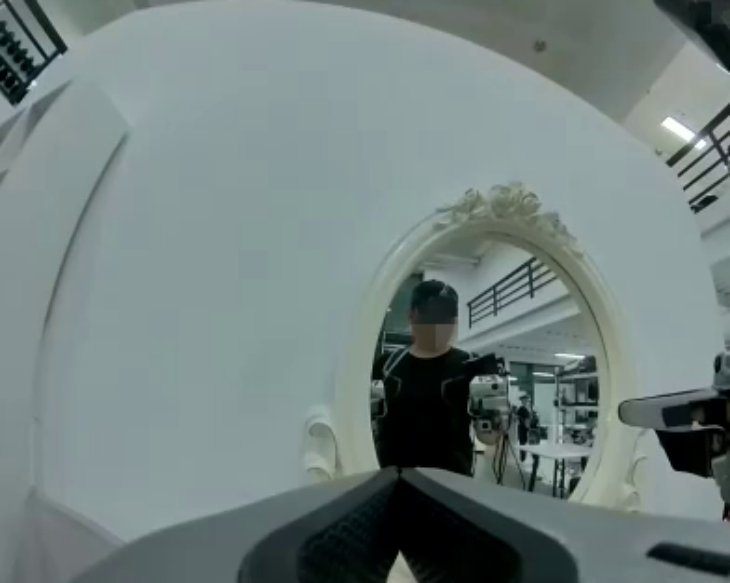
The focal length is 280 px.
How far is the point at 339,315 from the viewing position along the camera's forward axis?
43.6 centimetres

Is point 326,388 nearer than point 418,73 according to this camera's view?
Yes

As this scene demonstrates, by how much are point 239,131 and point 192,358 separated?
486mm

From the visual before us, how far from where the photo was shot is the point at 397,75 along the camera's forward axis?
2.186ft

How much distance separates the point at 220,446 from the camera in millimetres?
380

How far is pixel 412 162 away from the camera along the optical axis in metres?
0.55

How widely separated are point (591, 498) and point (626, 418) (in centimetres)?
29.3

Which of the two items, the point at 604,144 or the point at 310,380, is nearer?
the point at 310,380

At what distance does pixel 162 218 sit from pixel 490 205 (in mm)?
613

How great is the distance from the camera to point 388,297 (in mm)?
417

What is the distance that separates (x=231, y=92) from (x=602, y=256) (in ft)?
3.18

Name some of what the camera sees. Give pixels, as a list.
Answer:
- oval mirror (490,367)

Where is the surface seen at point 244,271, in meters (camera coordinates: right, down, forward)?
(-0.201, -0.037, 0.461)

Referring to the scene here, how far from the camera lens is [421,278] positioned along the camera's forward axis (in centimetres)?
46.0

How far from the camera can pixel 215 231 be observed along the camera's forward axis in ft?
1.59

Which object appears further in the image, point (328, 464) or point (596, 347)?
point (596, 347)

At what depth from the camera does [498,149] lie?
0.59 m

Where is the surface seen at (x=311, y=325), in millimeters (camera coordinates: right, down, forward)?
(-83, 51, 435)
